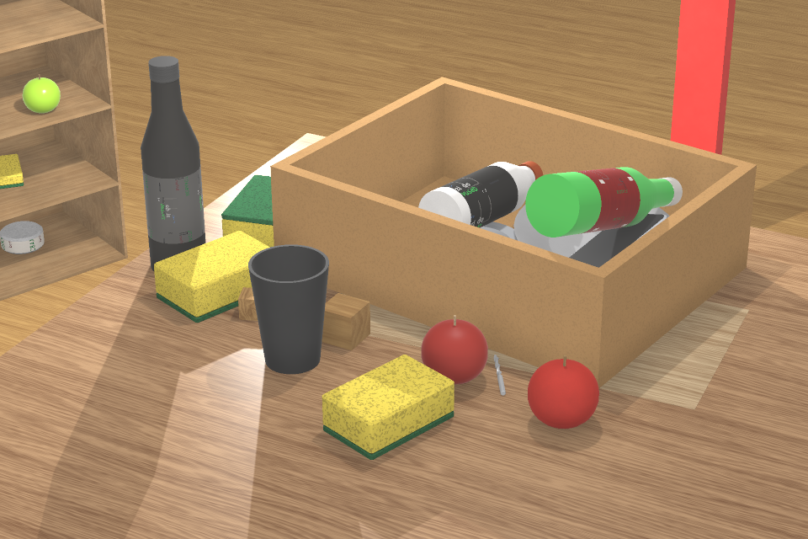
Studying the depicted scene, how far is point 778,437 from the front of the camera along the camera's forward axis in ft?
5.07

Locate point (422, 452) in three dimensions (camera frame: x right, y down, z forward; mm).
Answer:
(16, 162, 1527)

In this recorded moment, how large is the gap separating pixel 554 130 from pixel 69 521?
2.402 ft

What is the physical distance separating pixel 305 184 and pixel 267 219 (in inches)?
4.73

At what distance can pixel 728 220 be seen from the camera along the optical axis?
1.75m

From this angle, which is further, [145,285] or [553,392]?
[145,285]

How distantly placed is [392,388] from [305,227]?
28.9cm

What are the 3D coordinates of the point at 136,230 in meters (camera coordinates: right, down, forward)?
(-0.546, -0.080, 3.519)

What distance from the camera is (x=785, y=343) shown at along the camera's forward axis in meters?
1.69

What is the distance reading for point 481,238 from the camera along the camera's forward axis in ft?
5.35

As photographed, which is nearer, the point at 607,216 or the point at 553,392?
the point at 553,392

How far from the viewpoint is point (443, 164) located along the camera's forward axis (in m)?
2.01

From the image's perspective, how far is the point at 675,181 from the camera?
5.886 feet

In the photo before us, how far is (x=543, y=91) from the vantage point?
415.2 centimetres

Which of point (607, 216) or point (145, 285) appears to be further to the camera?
point (145, 285)

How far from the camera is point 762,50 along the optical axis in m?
4.38

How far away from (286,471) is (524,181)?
1.539 ft
